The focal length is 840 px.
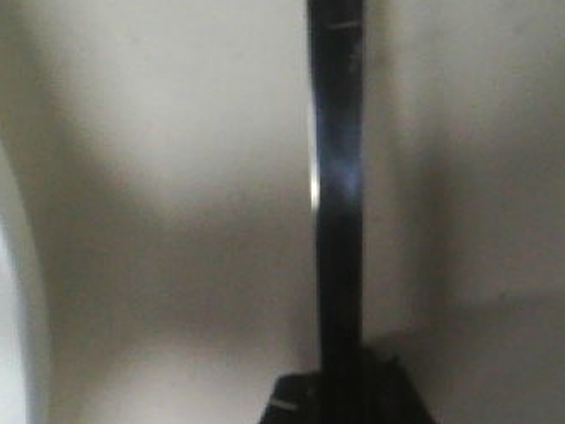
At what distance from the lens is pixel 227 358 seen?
129 millimetres

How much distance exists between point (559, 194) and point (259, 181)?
4.1 cm

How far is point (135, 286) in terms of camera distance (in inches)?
5.01

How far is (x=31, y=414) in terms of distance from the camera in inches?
4.94

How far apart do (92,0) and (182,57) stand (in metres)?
0.014

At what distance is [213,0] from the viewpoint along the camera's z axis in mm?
112

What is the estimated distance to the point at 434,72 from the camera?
0.109m

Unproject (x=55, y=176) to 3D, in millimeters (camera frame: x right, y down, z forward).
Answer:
(-33, -5, 123)

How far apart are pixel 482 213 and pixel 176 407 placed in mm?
57

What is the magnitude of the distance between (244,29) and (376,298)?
42 mm

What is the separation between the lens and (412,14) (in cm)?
10.7

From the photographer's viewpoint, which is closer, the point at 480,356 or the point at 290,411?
the point at 290,411

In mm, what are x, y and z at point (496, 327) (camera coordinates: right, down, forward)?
(31, 17, 119)

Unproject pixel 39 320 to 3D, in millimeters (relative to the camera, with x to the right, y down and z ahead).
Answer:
(-35, 16, 124)

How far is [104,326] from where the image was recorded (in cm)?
13.0

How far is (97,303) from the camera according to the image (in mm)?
129

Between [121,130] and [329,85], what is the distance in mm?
31

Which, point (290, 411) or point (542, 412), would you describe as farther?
point (542, 412)

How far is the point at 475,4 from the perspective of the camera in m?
0.106
